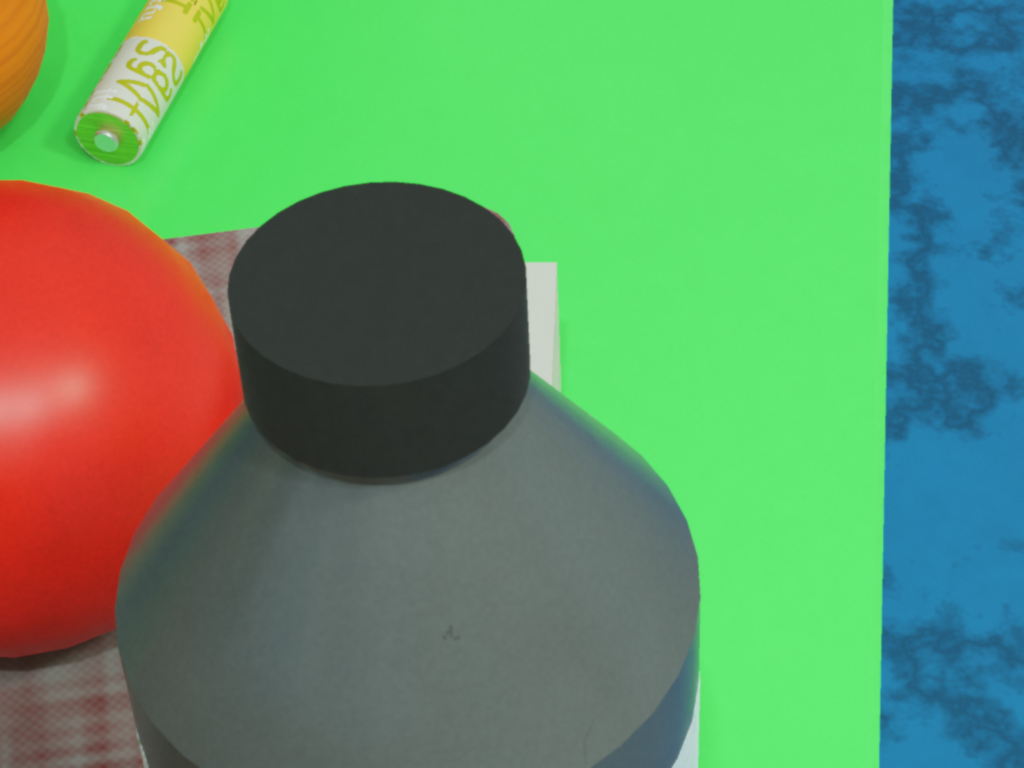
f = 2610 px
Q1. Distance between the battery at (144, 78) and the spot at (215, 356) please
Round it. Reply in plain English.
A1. The direct distance between the battery at (144, 78) and the spot at (215, 356) works out to 13 centimetres.

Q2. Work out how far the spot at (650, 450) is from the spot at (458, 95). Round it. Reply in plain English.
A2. Measured in 3D, the distance from the spot at (650, 450) to the spot at (458, 95) is 11 centimetres.

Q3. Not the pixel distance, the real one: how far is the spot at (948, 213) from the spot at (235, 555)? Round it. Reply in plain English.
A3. Straight-line distance, the spot at (948, 213) to the spot at (235, 555): 143 centimetres.

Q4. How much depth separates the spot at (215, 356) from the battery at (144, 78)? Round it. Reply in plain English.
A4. The front-to-back separation from the spot at (215, 356) back to the battery at (144, 78) is 11 centimetres.

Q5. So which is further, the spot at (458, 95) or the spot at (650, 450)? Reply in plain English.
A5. Of the two, the spot at (458, 95) and the spot at (650, 450), the farther is the spot at (458, 95).

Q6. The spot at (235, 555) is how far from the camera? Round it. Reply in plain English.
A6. From the lens, the spot at (235, 555) is about 27 centimetres away.

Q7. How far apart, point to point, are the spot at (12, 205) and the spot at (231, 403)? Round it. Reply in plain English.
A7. In the real scene, the spot at (12, 205) and the spot at (231, 403) are separated by 5 centimetres, point to point.

